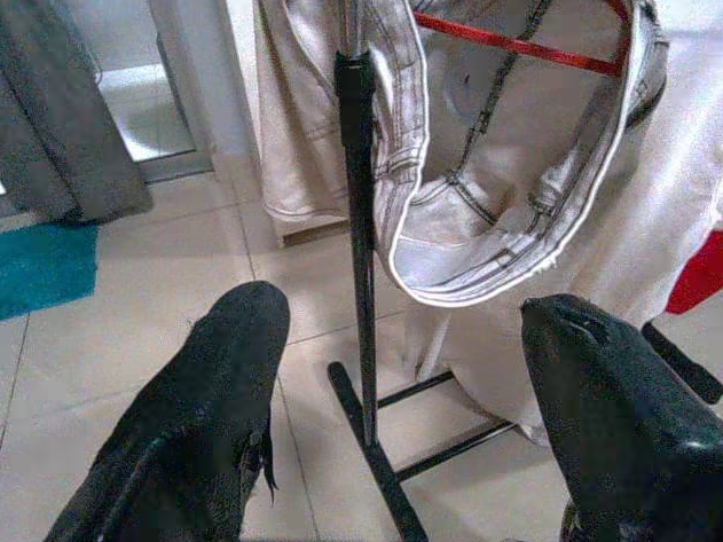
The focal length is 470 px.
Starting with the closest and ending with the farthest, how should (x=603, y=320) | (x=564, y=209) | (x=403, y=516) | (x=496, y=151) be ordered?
1. (x=603, y=320)
2. (x=564, y=209)
3. (x=496, y=151)
4. (x=403, y=516)

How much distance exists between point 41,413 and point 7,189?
537 millimetres

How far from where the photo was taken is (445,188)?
0.48 metres

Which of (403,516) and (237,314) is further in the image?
(403,516)

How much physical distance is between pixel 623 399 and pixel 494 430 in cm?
91.5

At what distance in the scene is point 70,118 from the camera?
1073mm

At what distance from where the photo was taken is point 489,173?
44.2cm

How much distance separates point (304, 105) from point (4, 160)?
98.5 cm

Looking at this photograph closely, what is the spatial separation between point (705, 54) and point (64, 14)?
49.11 inches

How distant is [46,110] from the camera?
1038 millimetres

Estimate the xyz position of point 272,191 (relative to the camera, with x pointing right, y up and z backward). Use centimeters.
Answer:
(-10.2, 9.1, -53.7)

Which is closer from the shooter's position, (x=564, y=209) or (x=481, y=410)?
(x=564, y=209)

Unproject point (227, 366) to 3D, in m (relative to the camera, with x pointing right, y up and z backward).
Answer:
(-0.020, -0.014, -0.071)

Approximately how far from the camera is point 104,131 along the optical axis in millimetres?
1129

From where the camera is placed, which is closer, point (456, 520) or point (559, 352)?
point (559, 352)

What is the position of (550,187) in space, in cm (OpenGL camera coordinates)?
(13.9, 6.2, -34.2)

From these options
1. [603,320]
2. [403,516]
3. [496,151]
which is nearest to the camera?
[603,320]

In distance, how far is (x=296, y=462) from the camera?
0.89 meters

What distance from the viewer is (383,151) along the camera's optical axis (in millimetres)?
385

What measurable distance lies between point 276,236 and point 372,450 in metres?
0.63

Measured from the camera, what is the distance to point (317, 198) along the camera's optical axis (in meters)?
0.53

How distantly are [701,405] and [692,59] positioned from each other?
1.525 feet

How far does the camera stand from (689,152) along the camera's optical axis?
46.0 centimetres
